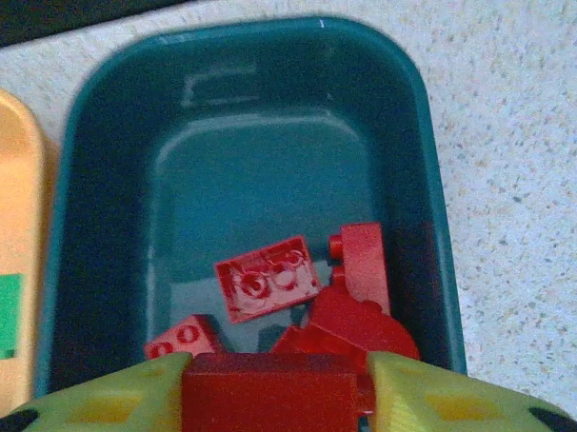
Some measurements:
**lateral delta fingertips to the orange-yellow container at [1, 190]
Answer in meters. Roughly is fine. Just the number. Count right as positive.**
-0.18

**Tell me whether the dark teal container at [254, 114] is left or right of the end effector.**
left

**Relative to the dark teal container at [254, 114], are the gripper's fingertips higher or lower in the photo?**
lower

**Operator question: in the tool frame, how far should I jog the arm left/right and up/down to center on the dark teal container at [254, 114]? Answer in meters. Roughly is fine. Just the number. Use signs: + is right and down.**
(-0.01, -0.04)

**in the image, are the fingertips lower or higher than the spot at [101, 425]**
higher

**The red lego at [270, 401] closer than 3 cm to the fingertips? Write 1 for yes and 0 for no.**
1

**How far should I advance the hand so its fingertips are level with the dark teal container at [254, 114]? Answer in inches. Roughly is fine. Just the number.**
7

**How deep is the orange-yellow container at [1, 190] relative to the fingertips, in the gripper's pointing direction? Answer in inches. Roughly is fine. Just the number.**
6

